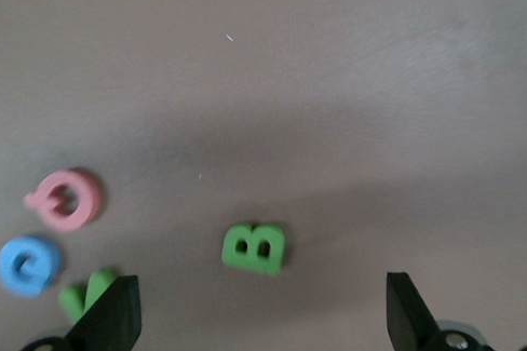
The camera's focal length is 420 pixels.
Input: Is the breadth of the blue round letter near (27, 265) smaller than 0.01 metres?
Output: no
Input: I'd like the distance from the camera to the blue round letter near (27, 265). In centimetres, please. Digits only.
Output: 23.0
